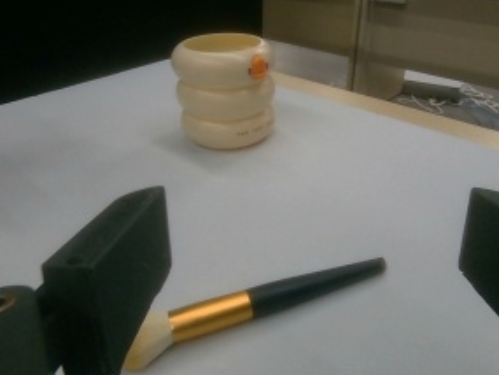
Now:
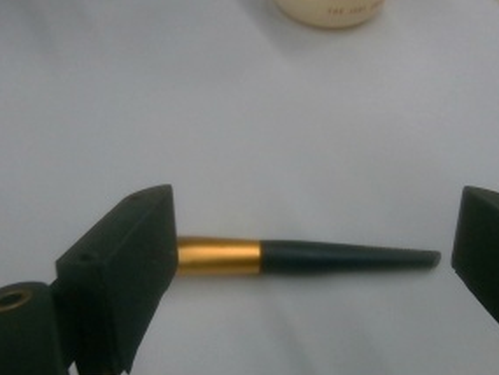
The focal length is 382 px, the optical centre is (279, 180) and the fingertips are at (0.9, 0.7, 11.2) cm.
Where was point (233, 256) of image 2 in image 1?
[228, 307]
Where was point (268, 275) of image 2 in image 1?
[261, 317]
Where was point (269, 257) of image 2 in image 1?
[257, 300]
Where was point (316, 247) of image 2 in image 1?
[293, 281]
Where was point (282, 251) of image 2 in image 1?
[267, 292]
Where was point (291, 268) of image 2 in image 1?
[278, 304]
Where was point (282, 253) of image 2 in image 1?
[268, 293]
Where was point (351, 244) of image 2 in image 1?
[317, 271]
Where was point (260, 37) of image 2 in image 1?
[189, 165]
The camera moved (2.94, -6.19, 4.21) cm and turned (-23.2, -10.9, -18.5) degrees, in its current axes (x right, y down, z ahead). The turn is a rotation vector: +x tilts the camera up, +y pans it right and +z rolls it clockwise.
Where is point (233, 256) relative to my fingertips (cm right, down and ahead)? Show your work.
Match in image 1: (228, 307)
Lens distortion: small
Corrected for the turn = (228, 307) rotated by (23.2, 10.9, 18.5) degrees = (290, 140)
Disparity in y = 140 - 256 = -116 px
Pixels from centre = 140 - 180 = -40 px
Depth = (focal length * move down - pixels from centre * move ahead) / disparity = (382 * (-6.19) - (-40) * 4.21) / (-116) = (-2364.58 - (-168.4)) / (-116) = -2196.18 / (-116) = 18.9 cm
Right of the camera = (x - centre x) * depth / focal length = (233 - 279) * 18.9 / 382 = -2.3 cm
Down from the camera = (y - centre y) * depth / focal length = (256 - 180) * 18.9 / 382 = 3.8 cm
From the fingertips = (right, down, depth) - fingertips = (-2.3, 3.8, 18.9) - (0.9, 0.7, 11.2) = (-3.2, 3.1, 7.7) cm
Would the fingertips close on that exact spot? no
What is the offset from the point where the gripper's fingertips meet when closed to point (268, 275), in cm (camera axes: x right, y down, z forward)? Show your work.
Match in image 1: (261, 317)
Lens distortion: small
Corrected for the turn = (261, 317) rotated by (23.2, 10.9, 18.5) degrees = (317, 159)
Disparity in y = 159 - 275 = -116 px
Pixels from centre = 159 - 180 = -21 px
Depth = (focal length * move down - pixels from centre * move ahead) / disparity = (382 * (-6.19) - (-21) * 4.21) / (-116) = (-2364.58 - (-88.41)) / (-116) = -2276.17 / (-116) = 19.6 cm
Right of the camera = (x - centre x) * depth / focal length = (268 - 279) * 19.6 / 382 = -0.6 cm
Down from the camera = (y - centre y) * depth / focal length = (275 - 180) * 19.6 / 382 = 4.9 cm
From the fingertips = (right, down, depth) - fingertips = (-0.6, 4.9, 19.6) - (0.9, 0.7, 11.2) = (-1.5, 4.2, 8.4) cm
Would the fingertips close on that exact spot? no
